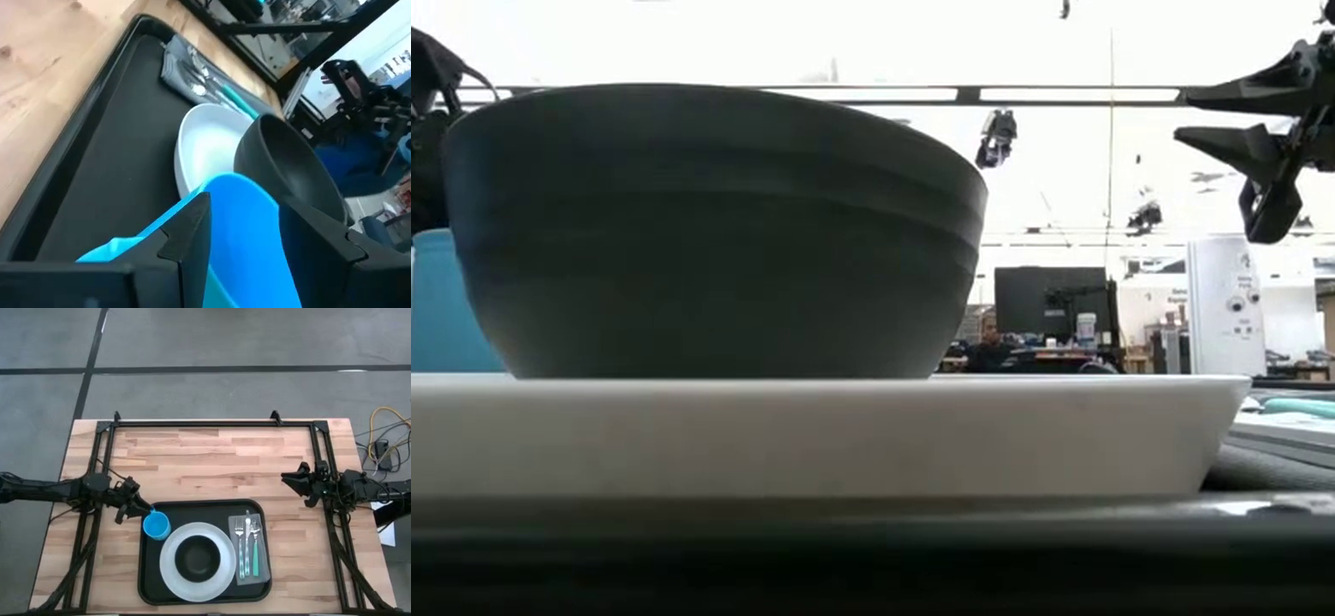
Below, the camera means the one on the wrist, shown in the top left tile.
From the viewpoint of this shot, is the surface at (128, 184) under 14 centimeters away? no
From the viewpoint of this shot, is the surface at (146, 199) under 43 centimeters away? yes
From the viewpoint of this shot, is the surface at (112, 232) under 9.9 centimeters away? no
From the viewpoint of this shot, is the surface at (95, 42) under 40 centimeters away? yes
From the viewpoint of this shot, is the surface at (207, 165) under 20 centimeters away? no
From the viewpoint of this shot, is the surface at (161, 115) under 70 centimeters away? yes
